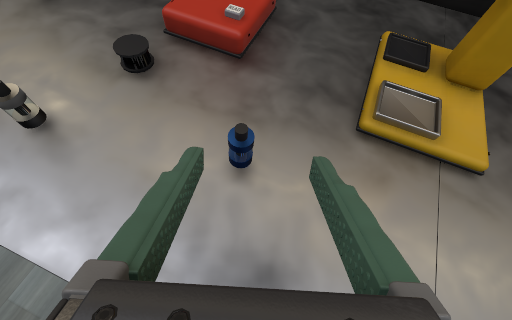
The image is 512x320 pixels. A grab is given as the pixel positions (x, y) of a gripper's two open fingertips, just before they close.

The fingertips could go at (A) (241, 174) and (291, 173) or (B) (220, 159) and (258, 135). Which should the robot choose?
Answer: B

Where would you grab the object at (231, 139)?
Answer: [[216, 147], [264, 148]]

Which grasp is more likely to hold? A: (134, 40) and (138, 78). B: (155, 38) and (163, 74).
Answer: A

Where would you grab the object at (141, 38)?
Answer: [[110, 64], [161, 52]]

